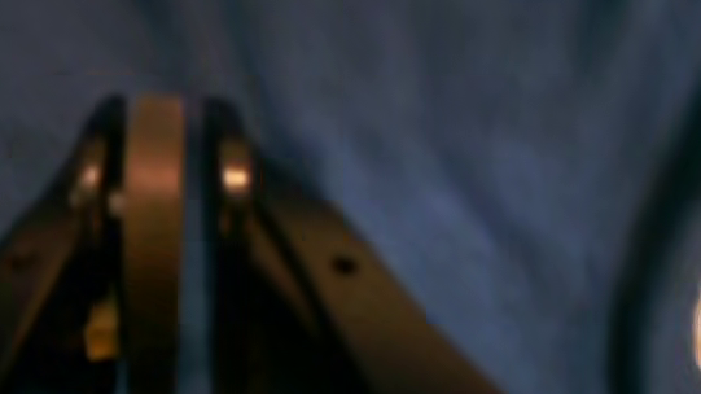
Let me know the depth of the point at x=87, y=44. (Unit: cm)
13.8 cm
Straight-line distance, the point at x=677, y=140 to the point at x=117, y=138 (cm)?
12.6 cm
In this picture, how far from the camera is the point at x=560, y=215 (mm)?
172 mm
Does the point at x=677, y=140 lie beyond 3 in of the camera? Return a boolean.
true
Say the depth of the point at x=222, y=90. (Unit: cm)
14.7 cm
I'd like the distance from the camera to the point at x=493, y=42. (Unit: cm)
16.0 cm
